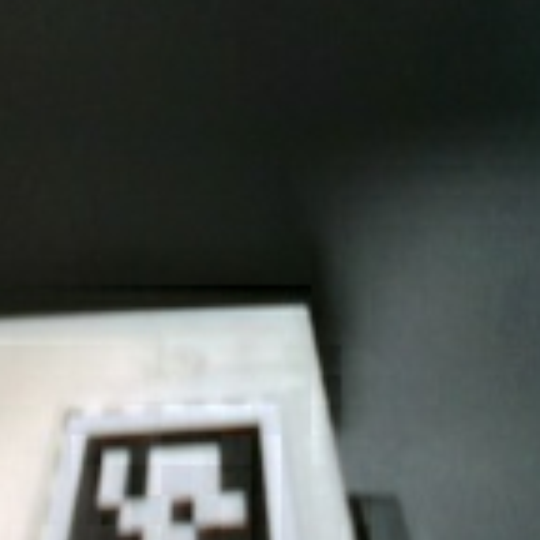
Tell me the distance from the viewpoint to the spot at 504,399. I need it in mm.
Depth: 96 mm.
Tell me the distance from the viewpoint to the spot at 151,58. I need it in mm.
Depth: 79 mm.
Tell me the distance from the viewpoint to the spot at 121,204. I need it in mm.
Depth: 83 mm.
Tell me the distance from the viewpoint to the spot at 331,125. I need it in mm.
Depth: 83 mm.
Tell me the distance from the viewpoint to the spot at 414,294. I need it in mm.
Depth: 91 mm.
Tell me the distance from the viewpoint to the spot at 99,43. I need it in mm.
Depth: 77 mm.
